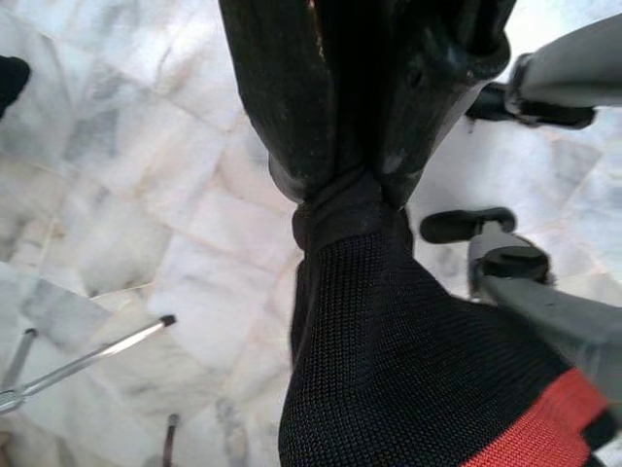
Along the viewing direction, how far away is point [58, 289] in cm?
About 100.2 cm from the camera.
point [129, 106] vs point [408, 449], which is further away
Farther: point [129, 106]
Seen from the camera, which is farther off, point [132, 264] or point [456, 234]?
Point [132, 264], by depth.
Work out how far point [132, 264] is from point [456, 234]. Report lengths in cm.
Approximately 75.0 cm.
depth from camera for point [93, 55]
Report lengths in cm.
Its depth is about 83.1 cm.
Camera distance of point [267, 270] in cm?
The depth is 91.2 cm.
